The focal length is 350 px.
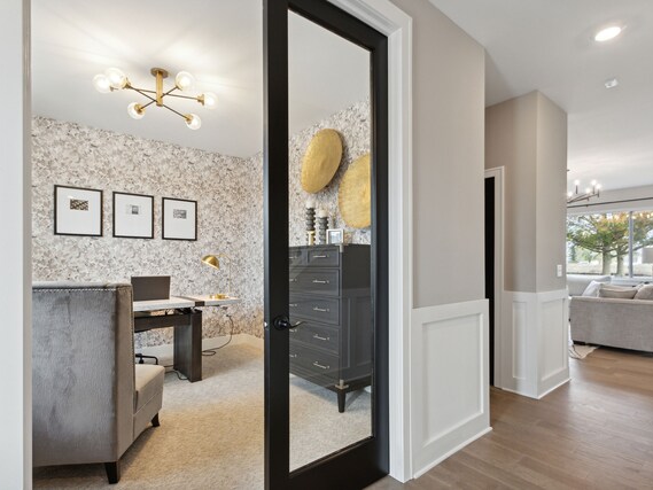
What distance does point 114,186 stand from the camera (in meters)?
4.21

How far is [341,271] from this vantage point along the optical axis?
219cm

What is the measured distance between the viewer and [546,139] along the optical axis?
128 inches

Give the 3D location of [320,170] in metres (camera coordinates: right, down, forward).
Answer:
(-0.03, -0.45, 2.10)

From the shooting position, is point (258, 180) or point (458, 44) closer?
point (458, 44)

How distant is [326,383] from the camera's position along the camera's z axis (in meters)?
1.98

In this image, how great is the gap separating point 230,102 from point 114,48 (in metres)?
1.06

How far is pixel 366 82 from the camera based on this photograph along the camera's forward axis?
1983 mm

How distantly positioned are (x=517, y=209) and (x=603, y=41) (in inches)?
53.5

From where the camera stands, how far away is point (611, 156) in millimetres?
5175

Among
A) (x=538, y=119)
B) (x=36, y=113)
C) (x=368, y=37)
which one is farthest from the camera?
(x=36, y=113)

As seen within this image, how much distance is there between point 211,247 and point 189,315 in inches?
63.9

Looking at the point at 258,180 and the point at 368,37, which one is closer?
the point at 368,37

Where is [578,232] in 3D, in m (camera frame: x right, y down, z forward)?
(6.20, -0.31, 8.51)

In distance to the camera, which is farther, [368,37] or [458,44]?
[458,44]

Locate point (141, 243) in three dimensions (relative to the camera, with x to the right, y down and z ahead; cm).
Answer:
(-231, -1, 438)

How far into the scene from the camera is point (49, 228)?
3.86 m

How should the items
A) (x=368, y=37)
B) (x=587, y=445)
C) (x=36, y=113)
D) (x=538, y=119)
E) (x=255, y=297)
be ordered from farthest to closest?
(x=255, y=297)
(x=36, y=113)
(x=538, y=119)
(x=587, y=445)
(x=368, y=37)

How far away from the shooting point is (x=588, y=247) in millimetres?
8399

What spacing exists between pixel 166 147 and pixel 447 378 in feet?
14.0

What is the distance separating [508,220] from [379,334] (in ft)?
6.83

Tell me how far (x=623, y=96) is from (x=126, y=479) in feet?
16.1

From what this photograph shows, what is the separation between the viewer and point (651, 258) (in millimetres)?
6626
